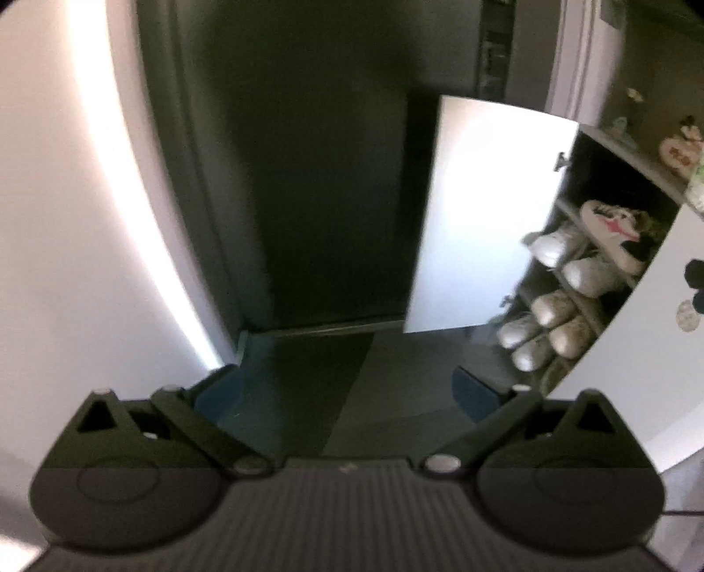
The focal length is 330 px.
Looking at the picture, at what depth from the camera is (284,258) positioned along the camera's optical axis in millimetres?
1022

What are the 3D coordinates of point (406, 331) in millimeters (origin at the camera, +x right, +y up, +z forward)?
(195, -114, 1088)

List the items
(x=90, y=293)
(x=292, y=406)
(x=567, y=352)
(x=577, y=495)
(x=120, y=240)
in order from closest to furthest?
(x=577, y=495) < (x=90, y=293) < (x=120, y=240) < (x=567, y=352) < (x=292, y=406)

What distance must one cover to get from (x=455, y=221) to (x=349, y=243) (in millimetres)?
346

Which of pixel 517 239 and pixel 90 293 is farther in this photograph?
pixel 517 239

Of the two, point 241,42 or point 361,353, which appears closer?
point 241,42

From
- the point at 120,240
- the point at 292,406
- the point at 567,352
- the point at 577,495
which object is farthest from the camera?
the point at 292,406

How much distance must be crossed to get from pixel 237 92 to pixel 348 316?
866 millimetres

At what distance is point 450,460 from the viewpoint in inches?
2.41

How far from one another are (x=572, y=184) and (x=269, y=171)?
0.834 m

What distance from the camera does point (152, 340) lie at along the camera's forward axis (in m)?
0.741

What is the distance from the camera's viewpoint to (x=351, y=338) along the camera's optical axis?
126.3 cm

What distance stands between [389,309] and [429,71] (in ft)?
2.768

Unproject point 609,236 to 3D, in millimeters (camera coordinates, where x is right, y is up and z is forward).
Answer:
(611, 143, 577)

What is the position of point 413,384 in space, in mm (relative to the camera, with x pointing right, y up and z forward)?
(231, -313, 1128)

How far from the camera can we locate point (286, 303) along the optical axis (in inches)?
45.81

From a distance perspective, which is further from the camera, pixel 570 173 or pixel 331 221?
pixel 331 221

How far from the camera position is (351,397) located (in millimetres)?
1099

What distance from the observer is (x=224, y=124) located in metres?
0.696

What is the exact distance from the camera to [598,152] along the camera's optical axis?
60.4cm

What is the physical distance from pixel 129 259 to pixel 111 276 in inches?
3.63

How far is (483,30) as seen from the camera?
1.785 feet

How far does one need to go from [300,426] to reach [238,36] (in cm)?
113.7
